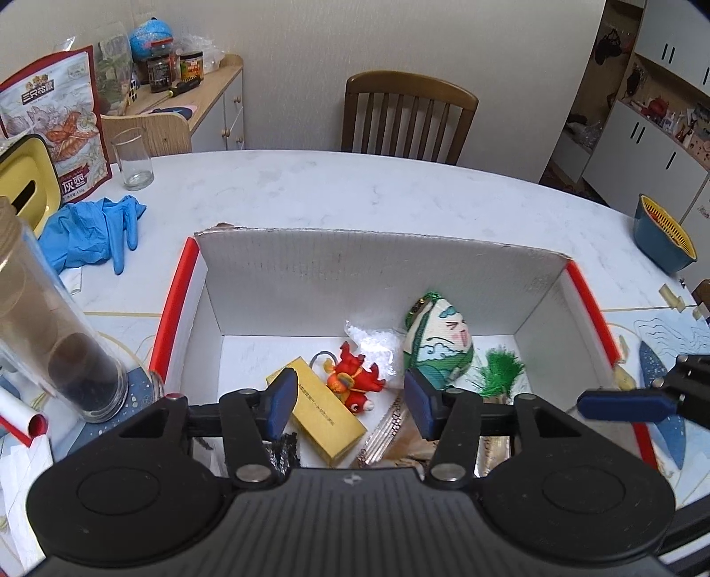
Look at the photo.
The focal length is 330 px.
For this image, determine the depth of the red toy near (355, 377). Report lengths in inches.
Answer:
8.4
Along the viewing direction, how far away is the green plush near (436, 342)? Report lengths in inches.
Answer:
8.4
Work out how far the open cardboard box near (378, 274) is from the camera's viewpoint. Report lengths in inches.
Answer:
8.9
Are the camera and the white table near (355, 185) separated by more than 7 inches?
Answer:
yep
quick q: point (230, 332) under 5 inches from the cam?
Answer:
nope
